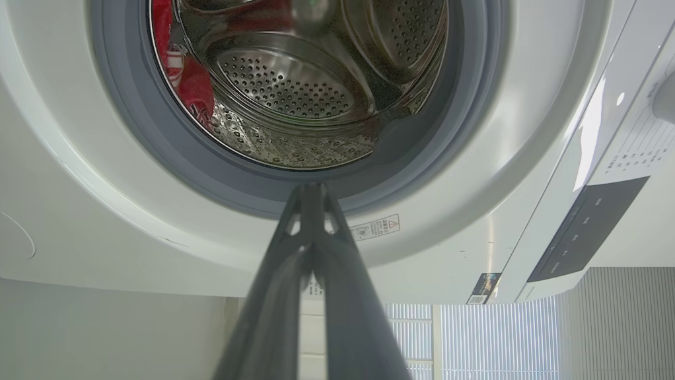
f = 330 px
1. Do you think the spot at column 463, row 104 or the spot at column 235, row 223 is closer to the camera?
The spot at column 463, row 104
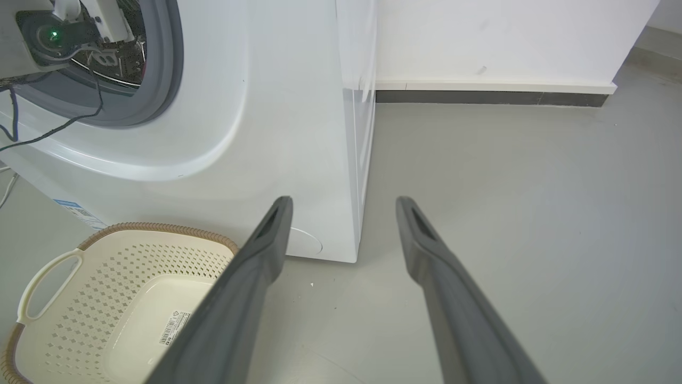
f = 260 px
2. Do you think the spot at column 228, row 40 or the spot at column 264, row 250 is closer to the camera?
The spot at column 264, row 250
